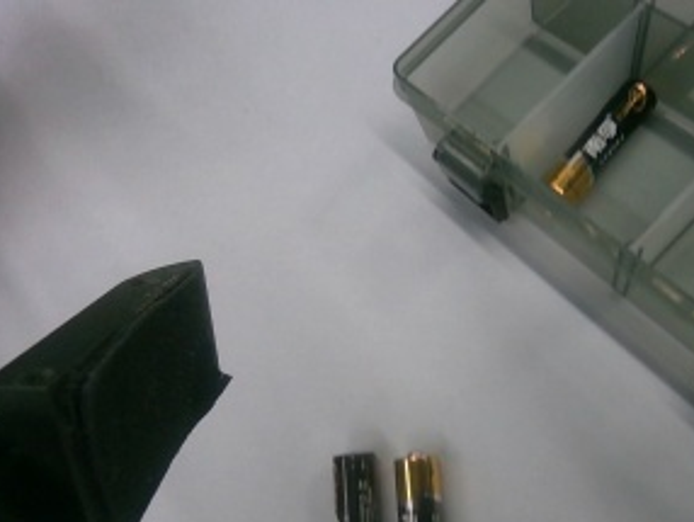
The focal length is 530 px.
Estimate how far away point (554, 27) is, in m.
0.199
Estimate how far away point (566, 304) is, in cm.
17.6
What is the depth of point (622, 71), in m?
0.173
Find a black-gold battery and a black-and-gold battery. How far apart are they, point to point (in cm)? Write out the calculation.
Black-gold battery: pixel (416, 469), depth ≈ 16.3 cm
Black-and-gold battery: pixel (632, 103), depth ≈ 17.7 cm
Difference in the image plane ≈ 13.9 cm
Depth difference = 17.7 − 16.3 = 1.4 cm
Total distance = √(difference in the image plane² + depth difference²) = √(13.9² + 1.4²) = 14.0 cm
